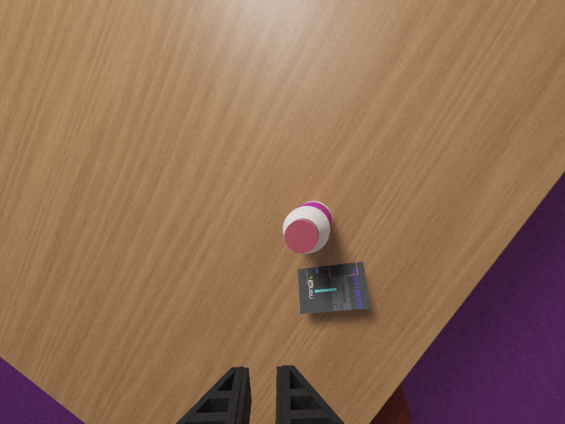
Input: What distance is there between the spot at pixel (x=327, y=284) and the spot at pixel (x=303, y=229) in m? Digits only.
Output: 0.13
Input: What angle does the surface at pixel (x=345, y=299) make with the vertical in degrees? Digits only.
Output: 55
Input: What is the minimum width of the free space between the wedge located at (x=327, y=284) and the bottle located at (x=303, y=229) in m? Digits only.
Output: 0.04
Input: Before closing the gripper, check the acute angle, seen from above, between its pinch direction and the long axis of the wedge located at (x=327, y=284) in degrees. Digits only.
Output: 8
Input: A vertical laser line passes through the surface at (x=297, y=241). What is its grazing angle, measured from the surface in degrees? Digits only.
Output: 90
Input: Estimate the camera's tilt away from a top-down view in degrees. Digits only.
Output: 14
